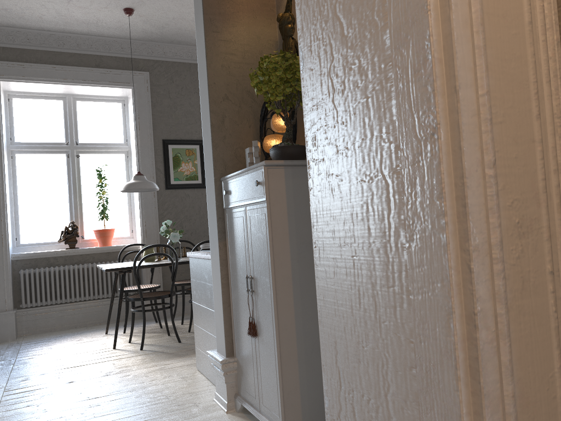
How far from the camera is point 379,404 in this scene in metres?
0.77

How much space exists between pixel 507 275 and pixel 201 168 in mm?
5751

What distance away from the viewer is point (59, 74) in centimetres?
545

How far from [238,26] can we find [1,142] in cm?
369

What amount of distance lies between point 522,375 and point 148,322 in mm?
5469

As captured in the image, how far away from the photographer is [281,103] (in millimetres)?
2433

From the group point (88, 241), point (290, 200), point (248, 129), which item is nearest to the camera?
point (290, 200)

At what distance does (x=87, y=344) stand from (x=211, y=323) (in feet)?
7.17

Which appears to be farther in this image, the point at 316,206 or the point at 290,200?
the point at 290,200

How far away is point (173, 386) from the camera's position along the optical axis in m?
3.19

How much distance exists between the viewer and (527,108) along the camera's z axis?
658mm

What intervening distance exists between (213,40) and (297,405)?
1.99 m

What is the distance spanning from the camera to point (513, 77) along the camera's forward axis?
0.65 meters

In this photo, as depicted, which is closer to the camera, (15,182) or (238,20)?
(238,20)

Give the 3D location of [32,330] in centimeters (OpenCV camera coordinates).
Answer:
(-299, 133, 538)

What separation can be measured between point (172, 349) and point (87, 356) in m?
0.72

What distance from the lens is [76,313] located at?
220 inches

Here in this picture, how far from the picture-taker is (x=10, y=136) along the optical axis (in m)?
5.57

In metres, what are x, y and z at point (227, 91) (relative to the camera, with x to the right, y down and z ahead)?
(-0.43, -0.68, 2.79)

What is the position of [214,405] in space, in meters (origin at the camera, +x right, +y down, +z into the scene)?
(-0.50, 1.11, 2.77)

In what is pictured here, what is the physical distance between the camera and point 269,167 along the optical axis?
2.17 m

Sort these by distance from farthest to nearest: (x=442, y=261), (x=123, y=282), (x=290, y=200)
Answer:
1. (x=123, y=282)
2. (x=290, y=200)
3. (x=442, y=261)

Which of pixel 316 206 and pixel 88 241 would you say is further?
pixel 88 241
